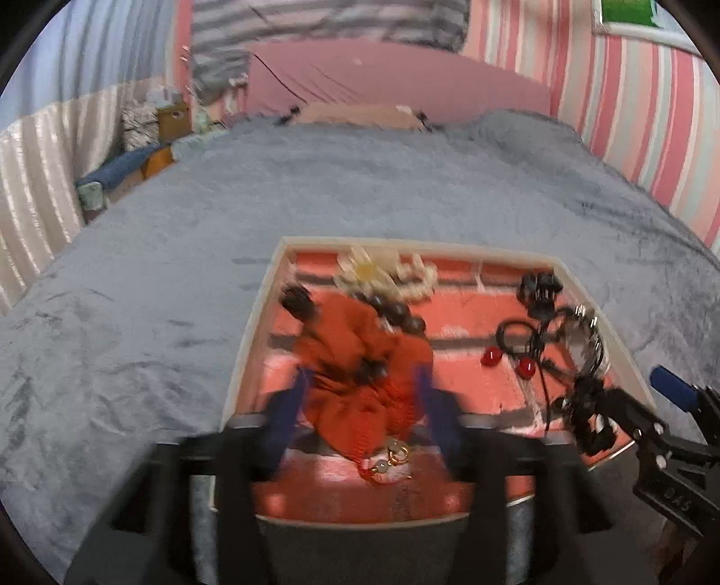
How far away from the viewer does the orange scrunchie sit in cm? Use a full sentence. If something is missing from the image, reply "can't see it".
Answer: In this image, the depth of the orange scrunchie is roughly 15.1 cm.
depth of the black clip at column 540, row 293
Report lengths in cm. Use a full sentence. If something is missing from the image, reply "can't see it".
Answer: The black clip at column 540, row 293 is at a depth of 24.0 cm.
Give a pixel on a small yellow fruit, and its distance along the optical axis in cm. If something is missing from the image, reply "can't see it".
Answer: can't see it
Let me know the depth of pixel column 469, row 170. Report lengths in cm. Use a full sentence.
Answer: Measured from the camera, pixel column 469, row 170 is 67.1 cm away.
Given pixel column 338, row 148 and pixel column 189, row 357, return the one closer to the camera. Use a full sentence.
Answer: From the camera's viewpoint, the closer of pixel column 338, row 148 and pixel column 189, row 357 is pixel column 189, row 357.
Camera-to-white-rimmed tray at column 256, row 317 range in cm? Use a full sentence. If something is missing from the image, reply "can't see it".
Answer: The distance from the camera to the white-rimmed tray at column 256, row 317 is 18.6 cm.
